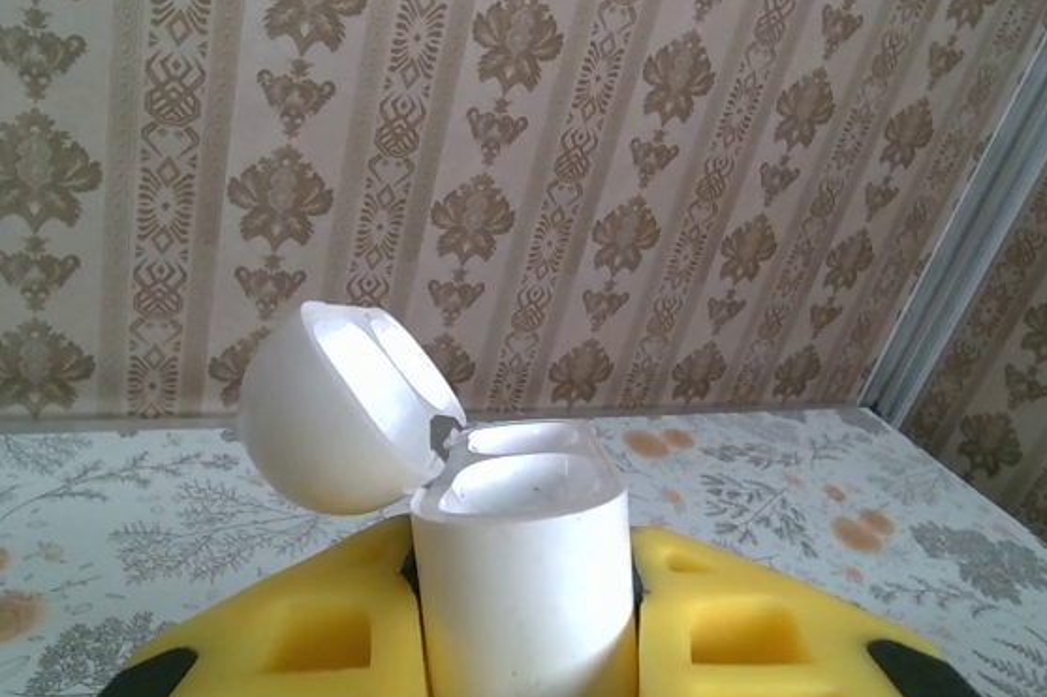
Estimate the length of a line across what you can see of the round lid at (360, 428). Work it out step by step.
Physical size ≈ 2.1 cm
Edge pixels: (268, 336), (418, 486)
Size in the image = √((418 - 268)² + (486 - 336)²) = 212 px
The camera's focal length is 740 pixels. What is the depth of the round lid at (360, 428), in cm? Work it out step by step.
Depth = focal length × physical size / size in the image = 740 × 2.1 / 212 = 7.3 cm
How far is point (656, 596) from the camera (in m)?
0.075
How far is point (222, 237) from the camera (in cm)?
49.1
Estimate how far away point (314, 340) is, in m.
0.069
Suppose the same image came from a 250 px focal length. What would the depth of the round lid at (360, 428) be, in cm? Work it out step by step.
Depth = focal length × physical size / size in the image = 250 × 2.1 / 212 = 2.5 cm
